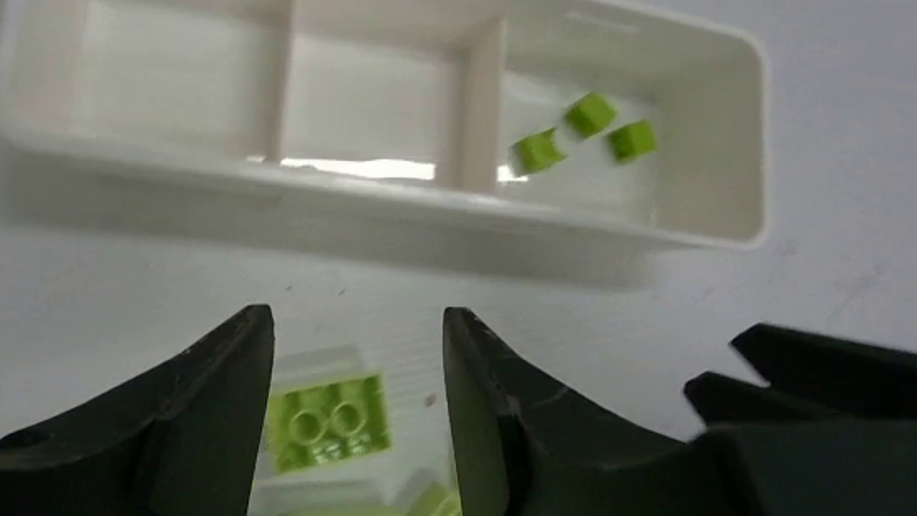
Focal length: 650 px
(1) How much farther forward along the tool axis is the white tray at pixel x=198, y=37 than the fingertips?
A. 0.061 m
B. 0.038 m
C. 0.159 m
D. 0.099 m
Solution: C
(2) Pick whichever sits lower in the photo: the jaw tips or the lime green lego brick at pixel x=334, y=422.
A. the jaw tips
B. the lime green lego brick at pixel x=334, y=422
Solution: B
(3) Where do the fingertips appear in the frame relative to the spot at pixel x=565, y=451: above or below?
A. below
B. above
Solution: B
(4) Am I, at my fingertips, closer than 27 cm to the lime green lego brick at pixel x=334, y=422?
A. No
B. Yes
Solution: B
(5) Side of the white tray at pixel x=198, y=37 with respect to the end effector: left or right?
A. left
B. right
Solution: A
